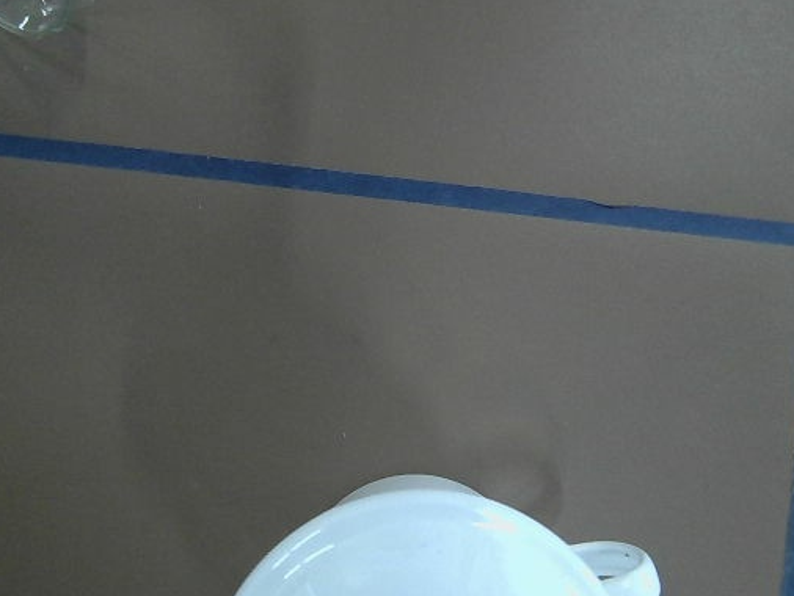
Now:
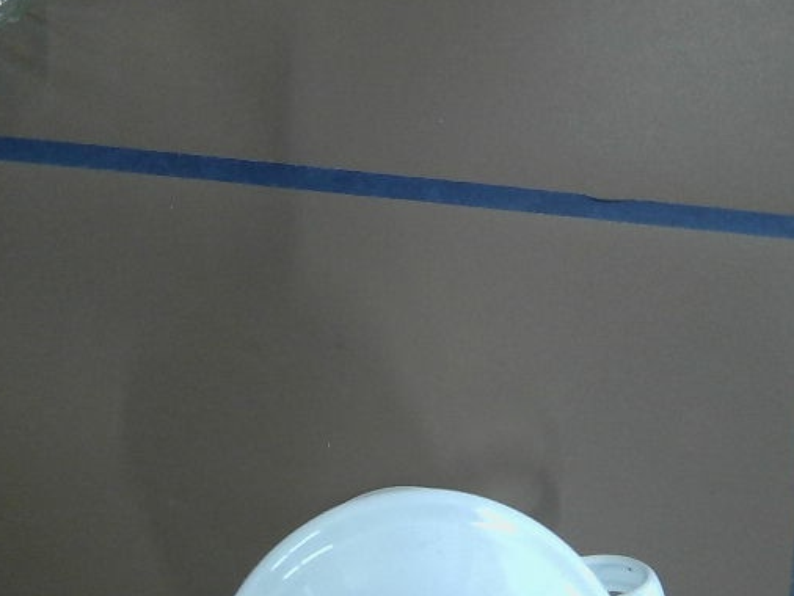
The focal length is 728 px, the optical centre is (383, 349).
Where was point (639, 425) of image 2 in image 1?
[638, 420]
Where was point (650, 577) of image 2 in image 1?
[645, 562]
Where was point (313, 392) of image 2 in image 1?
[329, 384]
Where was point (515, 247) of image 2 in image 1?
[523, 249]
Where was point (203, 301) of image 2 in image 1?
[227, 296]
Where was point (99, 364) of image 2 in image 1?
[129, 353]
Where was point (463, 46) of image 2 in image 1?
[477, 58]
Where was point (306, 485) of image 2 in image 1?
[321, 471]
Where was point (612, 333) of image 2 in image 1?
[614, 332]
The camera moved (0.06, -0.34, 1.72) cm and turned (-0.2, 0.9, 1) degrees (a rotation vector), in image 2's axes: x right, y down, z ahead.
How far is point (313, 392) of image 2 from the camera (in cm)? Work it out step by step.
Same point in image 1: (329, 384)
Lens distortion: small
Without the rotation = (329, 384) rotated by (0.2, -0.9, -1) degrees = (318, 383)
Shift in y = 383 − 392 = -9 px, too small to triangulate
Estimated depth ≈ 29.9 cm
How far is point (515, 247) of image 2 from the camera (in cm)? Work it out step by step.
Same point in image 1: (523, 249)
Lens distortion: small
Without the rotation = (523, 249) rotated by (0.2, -0.9, -1) degrees = (509, 244)
Shift in x = 509 − 515 = -6 px, too small to triangulate
Estimated depth ≈ 30.0 cm
